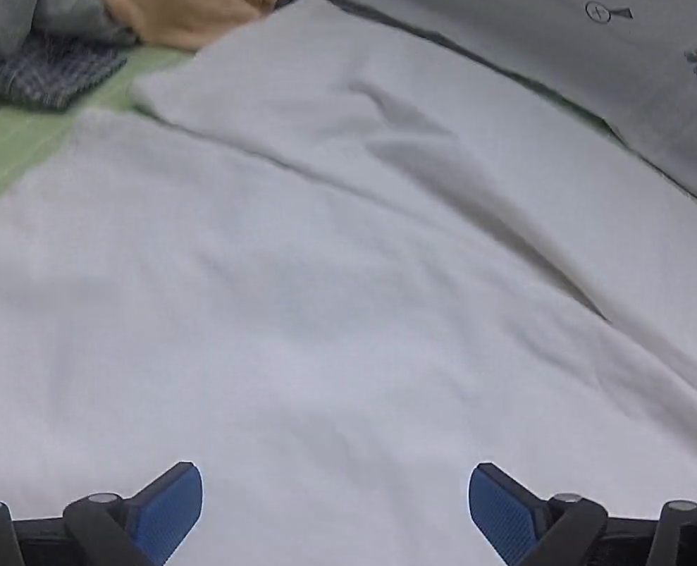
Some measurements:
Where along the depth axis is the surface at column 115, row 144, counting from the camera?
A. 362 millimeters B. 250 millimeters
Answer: A. 362 millimeters
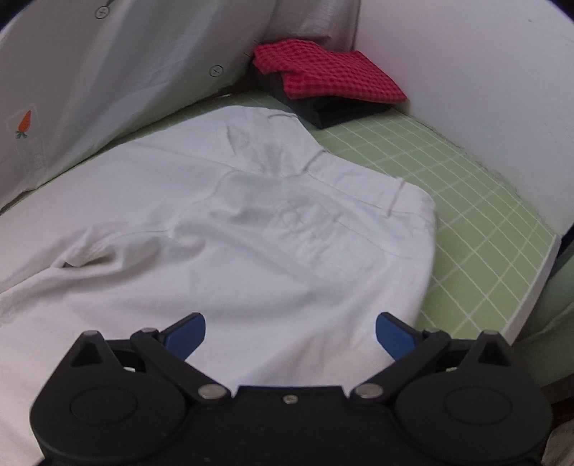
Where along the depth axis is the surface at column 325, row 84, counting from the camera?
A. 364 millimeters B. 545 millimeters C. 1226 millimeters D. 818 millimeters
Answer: A. 364 millimeters
